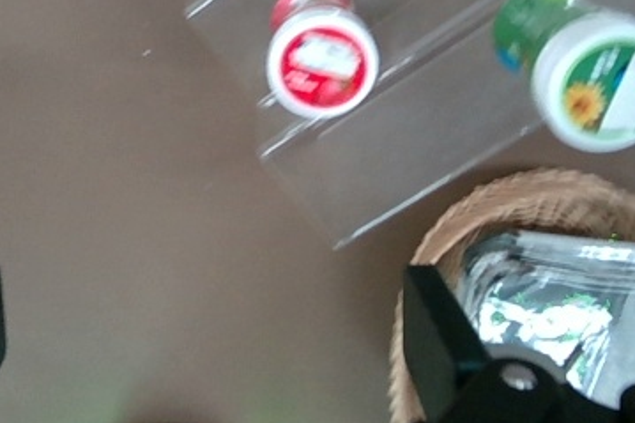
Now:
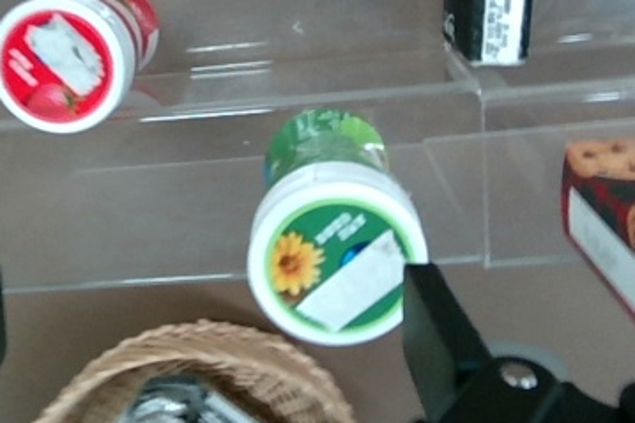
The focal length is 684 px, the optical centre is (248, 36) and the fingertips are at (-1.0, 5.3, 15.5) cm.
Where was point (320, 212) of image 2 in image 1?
[585, 61]
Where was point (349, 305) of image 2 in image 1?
out of view
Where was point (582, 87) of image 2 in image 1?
out of view
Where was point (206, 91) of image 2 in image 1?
[412, 25]
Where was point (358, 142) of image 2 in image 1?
[565, 0]
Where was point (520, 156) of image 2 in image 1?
out of view
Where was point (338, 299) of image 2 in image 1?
[626, 109]
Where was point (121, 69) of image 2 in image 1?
[369, 43]
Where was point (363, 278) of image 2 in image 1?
out of view
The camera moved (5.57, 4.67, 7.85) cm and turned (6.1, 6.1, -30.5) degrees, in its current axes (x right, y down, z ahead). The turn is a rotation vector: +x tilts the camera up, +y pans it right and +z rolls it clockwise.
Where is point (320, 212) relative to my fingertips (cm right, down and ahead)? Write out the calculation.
Same point in image 1: (585, 61)
Lens distortion: small
Corrected for the turn = (585, 61) rotated by (-6.1, -6.1, 30.5) degrees = (432, 275)
Disparity in x = 432 - 320 = 112 px
Pixels from centre = 432 - 248 = 184 px
Depth = (focal length · move right - pixels from centre · move ahead) / disparity = (684 · 5.57 - 184 · 7.85) / 112 = (3809.88 - 1444.4) / 112 = 2365.48 / 112 = 21.1 cm
Right of the camera = (x - centre x) · depth / focal length = (320 - 248) · 21.1 / 684 = 2.2 cm
Down from the camera = (y - centre y) · depth / focal length = (212 - 36) · 21.1 / 684 = 5.4 cm
From the fingertips = (right, down, depth) - fingertips = (2.2, 5.4, 21.1) - (-1.0, 5.3, 15.5) = (3.2, 0.1, 5.6) cm
Would the fingertips close on that exact spot? no
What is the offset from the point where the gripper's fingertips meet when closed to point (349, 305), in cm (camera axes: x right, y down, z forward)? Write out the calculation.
Same point in image 1: out of view, so can't triangulate
Depth ≈ 20.9 cm
Right of the camera = (x - centre x) · depth / focal length = (349 - 248) · 20.9 / 684 = 3.1 cm
Down from the camera = (y - centre y) · depth / focal length = (305 - 36) · 20.9 / 684 = 8.2 cm
From the fingertips = (right, down, depth) - fingertips = (3.1, 8.2, 20.9) - (-1.0, 5.3, 15.5) = (4.1, 2.9, 5.4) cm
Would the fingertips close on that exact spot? no
